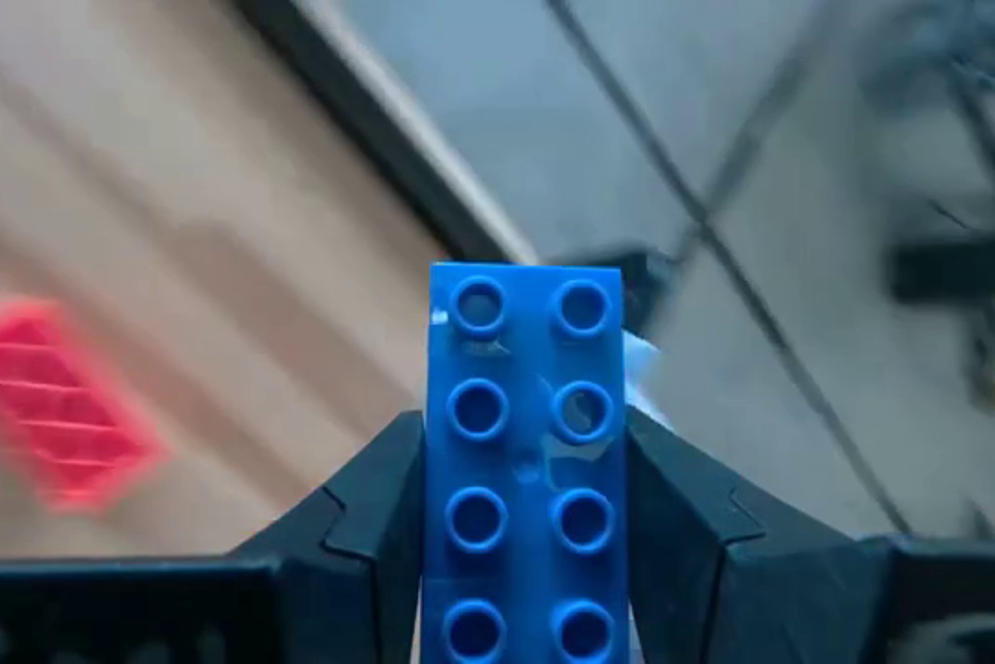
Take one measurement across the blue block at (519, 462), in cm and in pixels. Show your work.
Physical span ≈ 2.9 cm
Edges: (426, 462), (625, 462)
Span in pixels = 625 - 426 = 199 px
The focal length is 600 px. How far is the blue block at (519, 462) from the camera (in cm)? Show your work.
Distance = focal length × physical span / span in pixels = 600 × 2.9 / 199 = 8.7 cm
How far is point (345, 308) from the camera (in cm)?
27.4
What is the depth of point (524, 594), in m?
0.083
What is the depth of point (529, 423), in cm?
8.8
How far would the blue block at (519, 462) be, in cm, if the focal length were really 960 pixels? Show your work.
Distance = focal length × physical span / span in pixels = 960 × 2.9 / 199 = 14.0 cm
